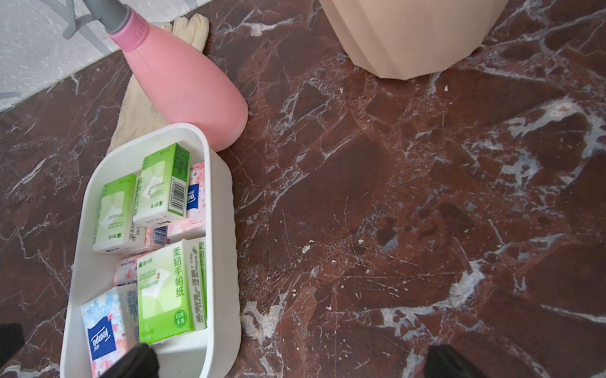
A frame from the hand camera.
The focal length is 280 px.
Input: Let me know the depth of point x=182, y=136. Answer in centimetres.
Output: Maybe 29.8 cm.
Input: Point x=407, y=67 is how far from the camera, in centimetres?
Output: That's 27.4 cm.
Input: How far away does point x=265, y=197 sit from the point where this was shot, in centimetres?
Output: 30.7 cm.
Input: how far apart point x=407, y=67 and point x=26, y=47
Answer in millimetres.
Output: Somewhere around 671 mm.
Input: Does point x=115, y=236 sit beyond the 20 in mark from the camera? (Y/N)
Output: N
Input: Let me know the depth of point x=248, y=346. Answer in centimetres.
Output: I'd estimate 26.1 cm.
